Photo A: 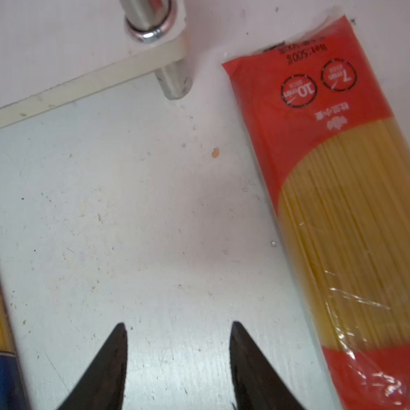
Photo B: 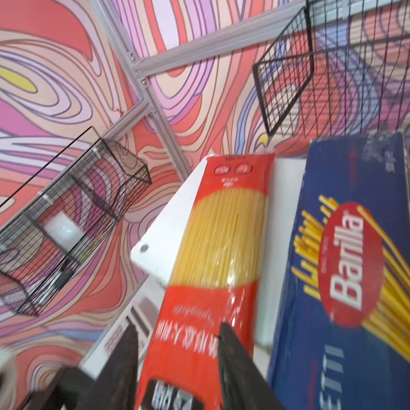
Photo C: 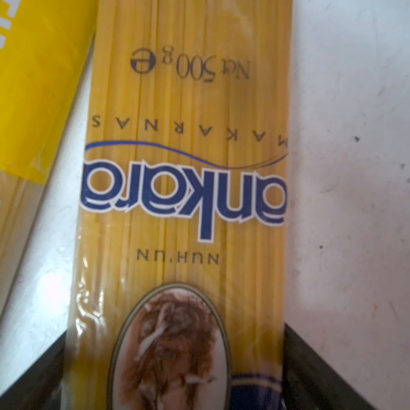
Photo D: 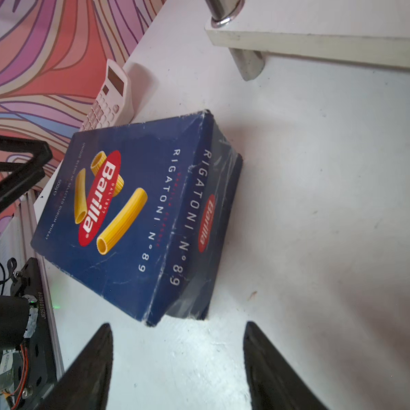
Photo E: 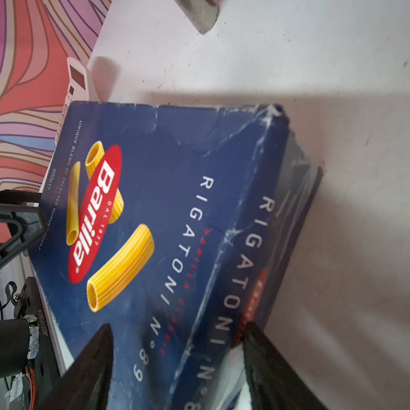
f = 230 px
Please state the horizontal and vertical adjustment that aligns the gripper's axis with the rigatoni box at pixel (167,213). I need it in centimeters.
Left: 0.2cm / up: 3.9cm.
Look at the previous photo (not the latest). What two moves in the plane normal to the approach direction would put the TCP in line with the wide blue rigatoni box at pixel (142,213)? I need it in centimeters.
Left: 2.2cm / up: 0.3cm.
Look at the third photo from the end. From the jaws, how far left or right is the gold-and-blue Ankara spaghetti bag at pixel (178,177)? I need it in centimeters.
Right: 0.3cm.
